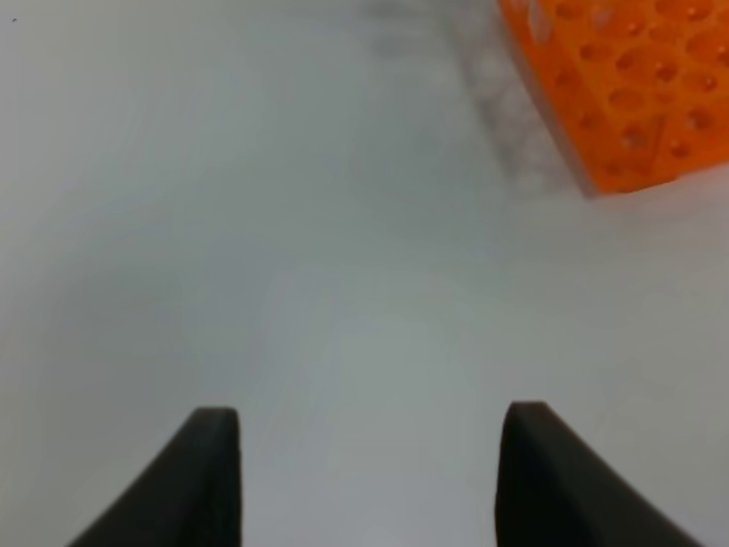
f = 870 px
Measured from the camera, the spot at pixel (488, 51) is 44.8cm away.
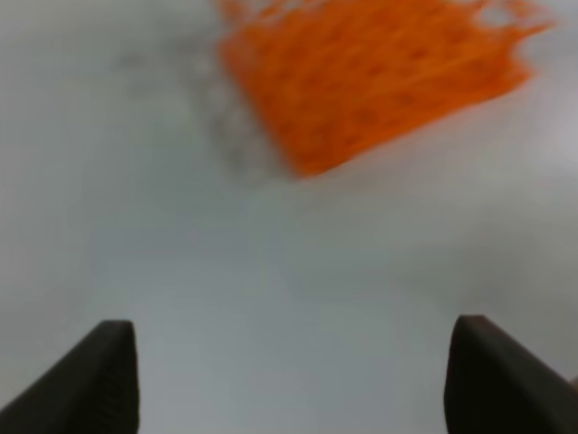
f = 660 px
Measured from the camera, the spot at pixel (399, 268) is 36.2cm away.
